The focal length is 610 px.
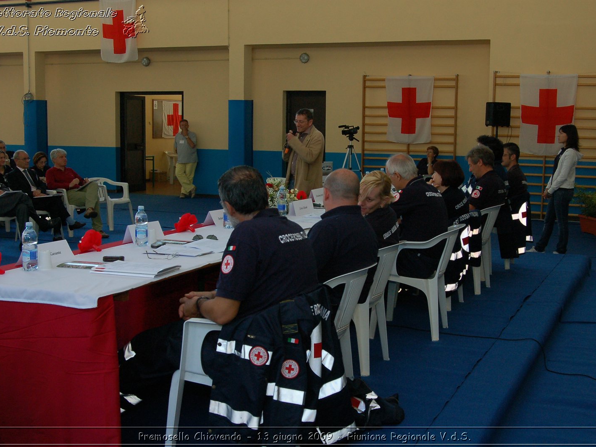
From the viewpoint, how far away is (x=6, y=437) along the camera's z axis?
91.3 inches

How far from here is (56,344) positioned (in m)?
2.16

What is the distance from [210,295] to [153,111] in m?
12.7

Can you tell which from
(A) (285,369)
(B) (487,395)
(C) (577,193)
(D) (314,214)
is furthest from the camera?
(C) (577,193)

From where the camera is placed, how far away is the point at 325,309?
220 cm

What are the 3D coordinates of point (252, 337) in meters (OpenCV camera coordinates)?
(-0.15, 0.38, 2.05)

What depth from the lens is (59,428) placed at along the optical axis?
2.21m

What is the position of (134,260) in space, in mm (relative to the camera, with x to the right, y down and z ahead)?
(-743, 167, 2772)

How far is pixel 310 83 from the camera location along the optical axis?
1051cm

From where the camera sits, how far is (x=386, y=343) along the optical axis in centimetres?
323

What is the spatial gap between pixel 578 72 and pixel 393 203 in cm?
625

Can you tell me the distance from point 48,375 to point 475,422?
5.46ft

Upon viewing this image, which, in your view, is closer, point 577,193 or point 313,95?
point 577,193

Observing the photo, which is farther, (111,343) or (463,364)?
(463,364)

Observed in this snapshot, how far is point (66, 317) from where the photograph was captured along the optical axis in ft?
7.04

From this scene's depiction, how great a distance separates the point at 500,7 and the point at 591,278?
5.01 meters

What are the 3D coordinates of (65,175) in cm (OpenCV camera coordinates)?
(-276, -57, 725)

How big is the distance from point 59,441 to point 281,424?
0.84 meters

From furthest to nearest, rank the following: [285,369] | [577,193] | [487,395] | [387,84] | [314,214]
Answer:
[387,84], [577,193], [314,214], [487,395], [285,369]

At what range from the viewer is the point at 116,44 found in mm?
11153

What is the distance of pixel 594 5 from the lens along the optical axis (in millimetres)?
8447

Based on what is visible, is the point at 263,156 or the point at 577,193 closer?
the point at 577,193

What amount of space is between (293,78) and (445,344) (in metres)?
7.85
